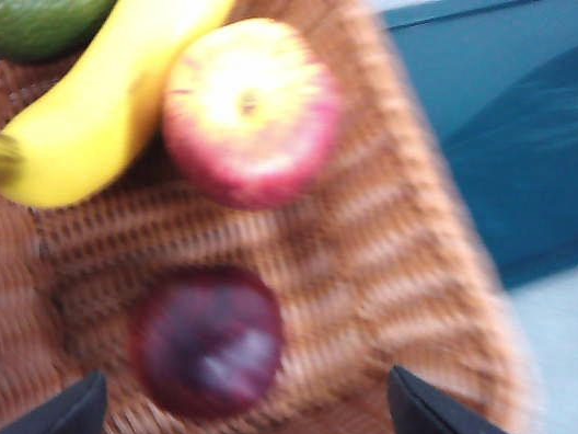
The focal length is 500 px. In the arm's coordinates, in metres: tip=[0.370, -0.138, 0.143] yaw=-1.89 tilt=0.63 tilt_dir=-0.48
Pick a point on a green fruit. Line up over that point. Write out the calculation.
Green fruit: at (23, 22)
Spot straight below the gripper: (237, 387)
Offset right in the image ≈ -0.086 m
Offset up in the image ≈ 0.145 m
Image right, in the arm's axes = (cos(yaw), sin(yaw)) = (cos(-1.89), sin(-1.89)) = (-0.314, -0.949)
Image up, in the arm's axes = (-sin(yaw), cos(yaw)) = (0.949, -0.314)
Move = offset right × image right + offset up × image up = -0.086 × (-0.314, -0.949) + 0.145 × (0.949, -0.314) = (0.165, 0.036) m
Goal = tip + move = (0.370, -0.138) + (0.165, 0.036) = (0.535, -0.102) m
Length of the move = √(0.165² + 0.036²) = 0.169 m
Lined up to begin with (within 0.02 m)? 0.169 ≥ 0.02, so no
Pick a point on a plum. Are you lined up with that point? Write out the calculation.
Plum: at (209, 343)
Spot straight below the gripper: (237, 387)
Offset right in the image ≈ -0.010 m
Offset up in the image ≈ 0.015 m
Image right, in the arm's axes = (cos(yaw), sin(yaw)) = (cos(-1.89), sin(-1.89)) = (-0.314, -0.949)
Image up, in the arm's axes = (-sin(yaw), cos(yaw)) = (0.949, -0.314)
Move = offset right × image right + offset up × image up = -0.010 × (-0.314, -0.949) + 0.015 × (0.949, -0.314) = (0.017, 0.005) m
Goal = tip + move = (0.370, -0.138) + (0.017, 0.005) = (0.387, -0.133) m
Length of the move = √(0.017² + 0.005²) = 0.018 m
Lined up (within 0.02 m)? 0.018 < 0.02, so yes
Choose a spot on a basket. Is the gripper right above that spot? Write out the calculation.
Basket: at (383, 275)
Spot straight below the gripper: (237, 387)
Offset right in the image ≈ 0.068 m
Offset up in the image ≈ 0.049 m
Image right, in the arm's axes = (cos(yaw), sin(yaw)) = (cos(-1.89), sin(-1.89)) = (-0.314, -0.949)
Image up, in the arm's axes = (-sin(yaw), cos(yaw)) = (0.949, -0.314)
Move = offset right × image right + offset up × image up = 0.068 × (-0.314, -0.949) + 0.049 × (0.949, -0.314) = (0.025, -0.080) m
Goal = tip + move = (0.370, -0.138) + (0.025, -0.080) = (0.395, -0.218) m
Length of the move = √(0.025² + (-0.080)²) = 0.084 m
Lined up (within 0.02 m)? 0.084 ≥ 0.02, so no
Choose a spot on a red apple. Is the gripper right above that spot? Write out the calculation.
Red apple: at (251, 110)
Spot straight below the gripper: (237, 387)
Offset right in the image ≈ 0.004 m
Offset up in the image ≈ 0.098 m
Image right, in the arm's axes = (cos(yaw), sin(yaw)) = (cos(-1.89), sin(-1.89)) = (-0.314, -0.949)
Image up, in the arm's axes = (-sin(yaw), cos(yaw)) = (0.949, -0.314)
Move = offset right × image right + offset up × image up = 0.004 × (-0.314, -0.949) + 0.098 × (0.949, -0.314) = (0.092, -0.035) m
Goal = tip + move = (0.370, -0.138) + (0.092, -0.035) = (0.462, -0.173) m
Length of the move = √(0.092² + (-0.035)²) = 0.098 m
Lined up (within 0.02 m)? 0.098 ≥ 0.02, so no
